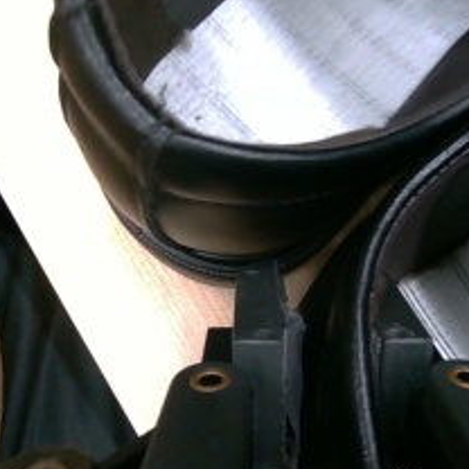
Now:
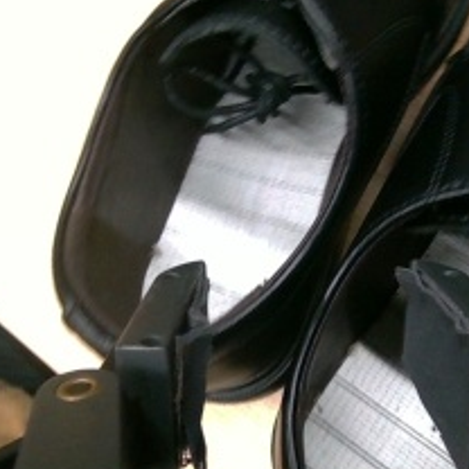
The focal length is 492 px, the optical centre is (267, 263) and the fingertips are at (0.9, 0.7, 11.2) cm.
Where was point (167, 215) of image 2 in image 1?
[219, 2]
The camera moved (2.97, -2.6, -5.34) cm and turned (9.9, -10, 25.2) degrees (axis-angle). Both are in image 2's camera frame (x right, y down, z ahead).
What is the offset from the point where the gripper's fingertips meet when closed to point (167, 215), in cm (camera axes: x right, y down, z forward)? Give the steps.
Same point in image 1: (219, 2)
Lens distortion: small
Corrected for the turn = (219, 2) rotated by (-9.9, 10, -25.2) degrees = (223, 127)
Disparity in y = 127 − 215 = -88 px
Pixels from centre = 127 − 263 = -136 px
Depth = (focal length × move down − pixels from centre × move ahead) / disparity = (492 × (-2.6) − (-136) × (-5.34)) / (-88) = (-1279.2 − 726.24) / (-88) = -2005.44 / (-88) = 22.8 cm
Right of the camera = (x − centre x) × depth / focal length = (167 − 267) × 22.8 / 492 = -4.6 cm
Down from the camera = (y − centre y) × depth / focal length = (215 − 263) × 22.8 / 492 = -2.2 cm
Offset = (right, down, depth) − fingertips = (-4.6, -2.2, 22.8) − (0.9, 0.7, 11.2) = (-5.5, -2.9, 11.6) cm
Between the fingers? no
